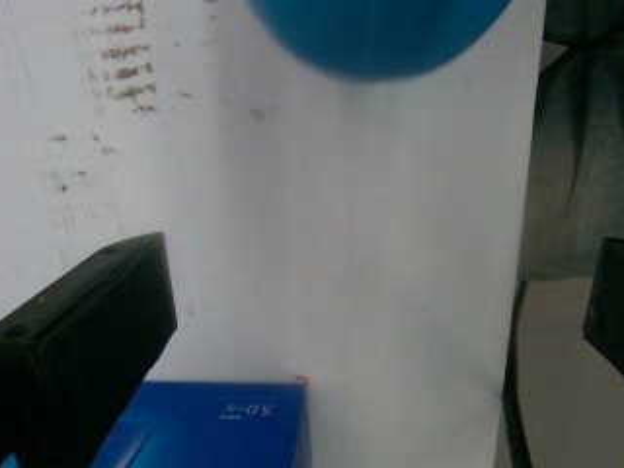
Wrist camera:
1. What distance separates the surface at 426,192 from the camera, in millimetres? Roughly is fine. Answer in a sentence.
The depth at the surface at 426,192 is 259 mm.
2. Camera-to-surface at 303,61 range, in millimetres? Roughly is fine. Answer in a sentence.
The depth at the surface at 303,61 is 242 mm.
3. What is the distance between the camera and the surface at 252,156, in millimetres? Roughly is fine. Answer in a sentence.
The camera is separated from the surface at 252,156 by 262 mm.
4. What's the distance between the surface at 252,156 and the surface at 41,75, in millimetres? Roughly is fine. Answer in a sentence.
As the crow flies, the surface at 252,156 to the surface at 41,75 is 133 mm.
